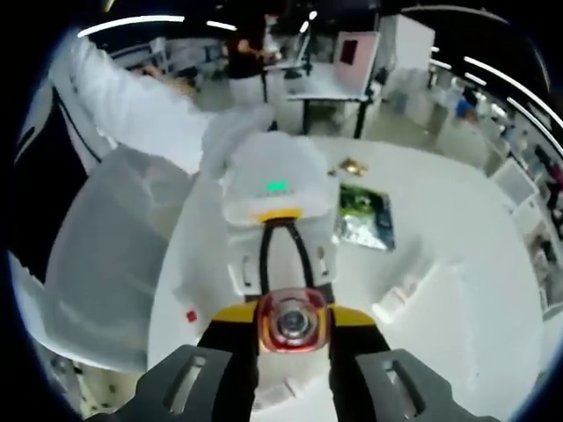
farther item, the spot at [295, 88] vs the spot at [208, 236] ... spot at [295, 88]
lens-to-spot at [296, 115] distance (inches) ... 63.0
true distance the spot at [387, 270] to the spot at [295, 88] (inches) ... 24.2
estimated depth of the spot at [438, 120] (inches) ... 84.7
depth gap the spot at [347, 227] vs the spot at [176, 342] (inches) ... 5.4
the spot at [387, 270] camera range (inches) ... 11.0
